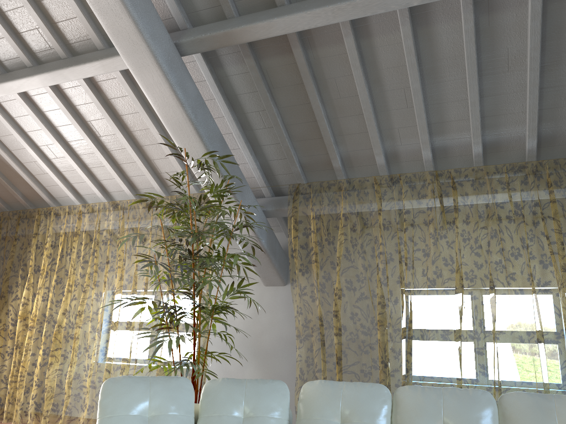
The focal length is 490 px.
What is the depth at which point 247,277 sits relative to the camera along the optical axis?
399cm

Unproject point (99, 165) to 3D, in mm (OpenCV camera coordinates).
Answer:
(-2105, -530, 5631)

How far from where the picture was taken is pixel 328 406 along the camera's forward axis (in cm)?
244

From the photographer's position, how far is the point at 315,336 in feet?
35.3

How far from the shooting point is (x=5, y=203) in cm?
662

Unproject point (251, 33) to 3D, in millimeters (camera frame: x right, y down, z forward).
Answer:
(-238, -1336, 3673)

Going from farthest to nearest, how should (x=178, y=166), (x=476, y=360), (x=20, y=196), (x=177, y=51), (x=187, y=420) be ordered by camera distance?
(x=476, y=360)
(x=20, y=196)
(x=178, y=166)
(x=177, y=51)
(x=187, y=420)

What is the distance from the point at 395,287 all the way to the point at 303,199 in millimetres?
3045

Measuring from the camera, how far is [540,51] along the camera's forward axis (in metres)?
3.53

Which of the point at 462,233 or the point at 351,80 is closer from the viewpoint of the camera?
the point at 351,80

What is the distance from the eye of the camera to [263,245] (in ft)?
17.0

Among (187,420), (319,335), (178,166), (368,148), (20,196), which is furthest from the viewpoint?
(319,335)

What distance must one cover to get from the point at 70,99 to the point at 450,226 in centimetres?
798

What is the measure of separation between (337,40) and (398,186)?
7.38 meters

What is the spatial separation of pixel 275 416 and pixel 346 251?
8811 mm

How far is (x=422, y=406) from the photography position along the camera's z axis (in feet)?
7.60

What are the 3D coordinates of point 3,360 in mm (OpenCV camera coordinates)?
(-8462, 4511, 14844)

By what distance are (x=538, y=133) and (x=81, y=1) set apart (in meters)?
3.97

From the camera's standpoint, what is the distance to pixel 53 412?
44.3 feet

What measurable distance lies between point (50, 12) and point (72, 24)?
0.19 meters

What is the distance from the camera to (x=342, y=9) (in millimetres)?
3390

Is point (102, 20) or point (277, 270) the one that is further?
point (277, 270)
